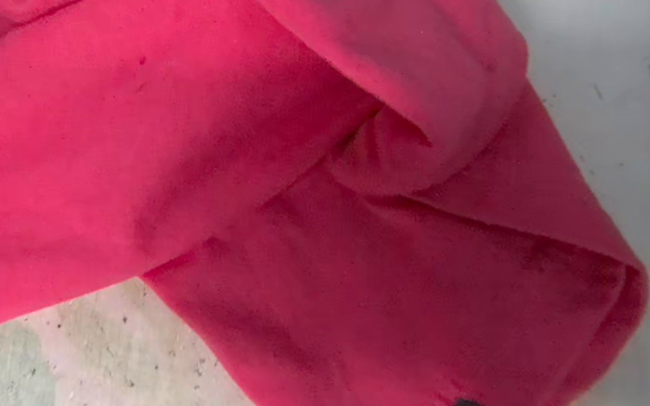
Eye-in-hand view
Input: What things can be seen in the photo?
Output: A folded piece of bright pink fabric lies on a pale, marked surface, with a small dark spot at the bottom edge.
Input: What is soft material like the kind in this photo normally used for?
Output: Making clothes or blankets
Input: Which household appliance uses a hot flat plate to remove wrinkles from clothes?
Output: An iron
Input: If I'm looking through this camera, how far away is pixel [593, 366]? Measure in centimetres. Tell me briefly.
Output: I'd estimate 17.4 cm.
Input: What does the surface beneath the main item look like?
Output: Pale, whitish and speckled with dark marks
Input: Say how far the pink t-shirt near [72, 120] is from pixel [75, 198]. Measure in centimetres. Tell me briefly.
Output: I'd say 2.5 cm.
